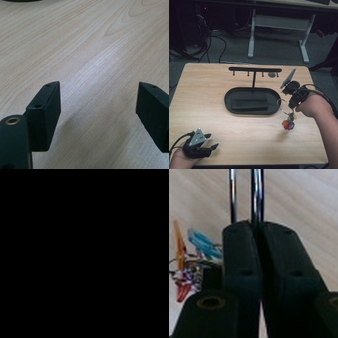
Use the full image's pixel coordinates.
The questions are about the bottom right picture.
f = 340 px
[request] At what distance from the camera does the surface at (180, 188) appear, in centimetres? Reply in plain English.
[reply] The surface at (180, 188) is at a depth of 25.9 centimetres.
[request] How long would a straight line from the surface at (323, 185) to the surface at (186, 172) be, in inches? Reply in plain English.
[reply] The 3D distance between the surface at (323, 185) and the surface at (186, 172) comes to 4.4 inches.
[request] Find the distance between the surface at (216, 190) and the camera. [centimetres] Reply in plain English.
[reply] The depth of the surface at (216, 190) is 26.5 centimetres.
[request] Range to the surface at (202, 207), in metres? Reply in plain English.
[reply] Seen from the camera, the surface at (202, 207) lies at a depth of 0.266 metres.
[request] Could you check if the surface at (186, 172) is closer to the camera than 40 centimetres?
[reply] yes
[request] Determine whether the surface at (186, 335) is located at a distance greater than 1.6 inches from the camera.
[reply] yes
